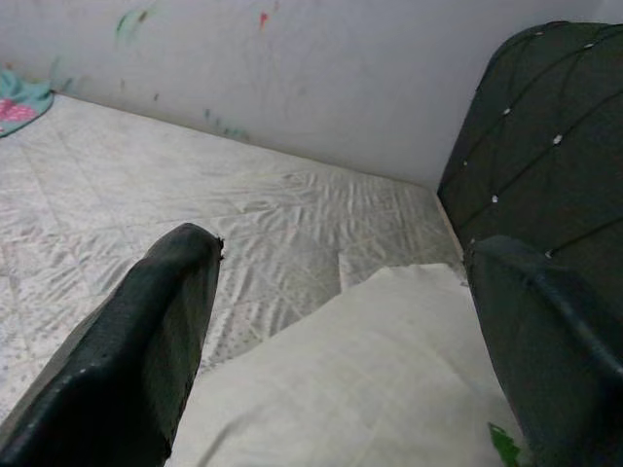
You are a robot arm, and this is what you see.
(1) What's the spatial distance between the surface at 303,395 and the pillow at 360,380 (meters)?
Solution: approx 0.062 meters
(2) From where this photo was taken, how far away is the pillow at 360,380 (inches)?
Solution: That's 16.0 inches.
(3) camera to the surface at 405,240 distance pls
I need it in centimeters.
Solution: It's roughly 102.5 centimeters from the lens.
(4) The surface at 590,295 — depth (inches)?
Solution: I'd estimate 2.7 inches.
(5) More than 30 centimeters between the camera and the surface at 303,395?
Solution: yes
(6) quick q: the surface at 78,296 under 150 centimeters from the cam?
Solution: yes
